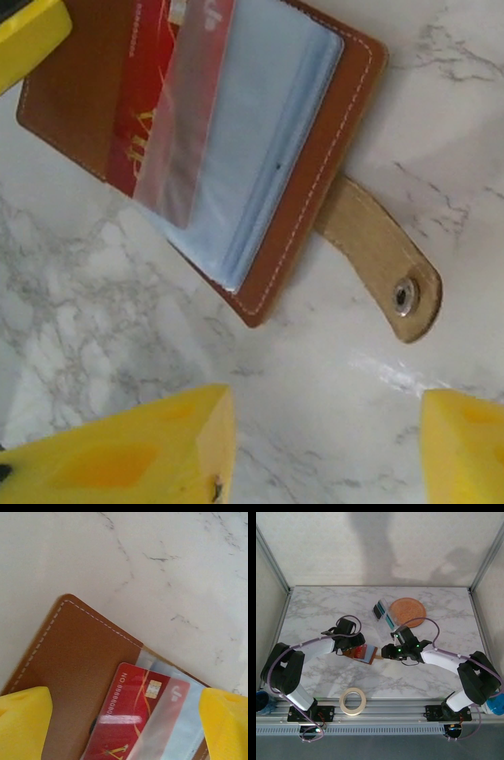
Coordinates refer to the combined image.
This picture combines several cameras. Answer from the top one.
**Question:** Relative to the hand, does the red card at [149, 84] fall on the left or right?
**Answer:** From what I can see, left.

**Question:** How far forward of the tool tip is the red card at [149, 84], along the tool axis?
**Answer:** Roughly 129 mm ahead of the tips.

